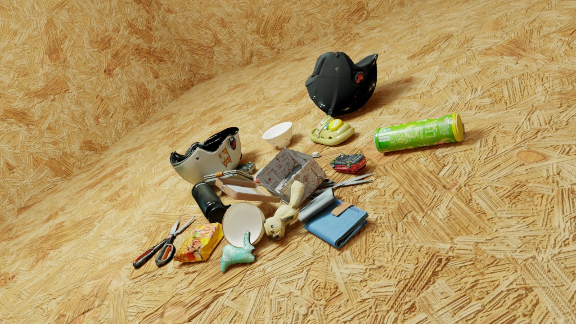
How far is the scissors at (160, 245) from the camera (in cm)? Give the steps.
Edges: (138, 268), (193, 216)
Physical size parallel to the image plane: about 22.5 cm
Size in pixels = sqrt((193 - 138)^2 + (268 - 216)^2) = 76 px
Focal length: about 410 px
Distance from the camera = focal length * physical size / size in pixels = 410 * 22.5 / 76 = 121.4 cm
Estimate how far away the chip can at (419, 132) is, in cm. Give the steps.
Edges: (374, 142), (463, 126)
Physical size parallel to the image plane: about 23.4 cm
Size in pixels = sqrt((463 - 374)^2 + (142 - 126)^2) = 90 px
Distance from the camera = focal length * physical size / size in pixels = 410 * 23.4 / 90 = 106.6 cm
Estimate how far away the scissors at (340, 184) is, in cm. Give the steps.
Edges: (310, 196), (371, 179)
Physical size parallel to the image plane: about 16.7 cm
Size in pixels = sqrt((371 - 310)^2 + (196 - 179)^2) = 63 px
Distance from the camera = focal length * physical size / size in pixels = 410 * 16.7 / 63 = 108.7 cm
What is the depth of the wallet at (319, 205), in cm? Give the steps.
Edges: (298, 219), (333, 192)
Physical size parallel to the image plane: about 10.6 cm
Size in pixels = sqrt((333 - 298)^2 + (219 - 192)^2) = 44 px
Distance from the camera = focal length * physical size / size in pixels = 410 * 10.6 / 44 = 98.8 cm
